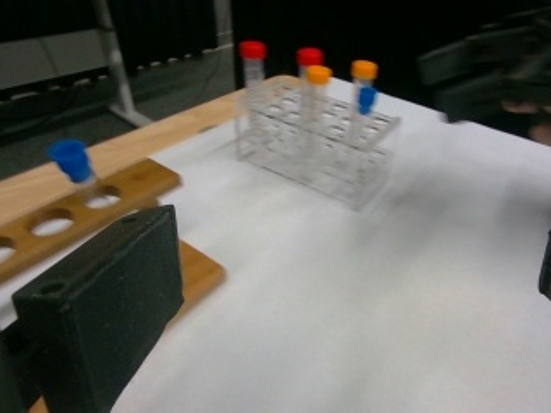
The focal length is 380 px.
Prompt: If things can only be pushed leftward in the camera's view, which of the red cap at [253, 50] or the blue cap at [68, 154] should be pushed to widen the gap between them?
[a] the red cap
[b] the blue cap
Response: [b] the blue cap

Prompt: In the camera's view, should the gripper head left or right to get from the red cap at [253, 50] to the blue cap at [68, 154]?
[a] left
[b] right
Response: [a] left

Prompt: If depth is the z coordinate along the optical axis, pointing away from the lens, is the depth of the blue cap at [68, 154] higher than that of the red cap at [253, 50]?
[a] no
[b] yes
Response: [a] no

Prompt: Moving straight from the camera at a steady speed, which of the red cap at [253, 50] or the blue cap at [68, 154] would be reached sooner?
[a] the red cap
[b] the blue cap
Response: [b] the blue cap

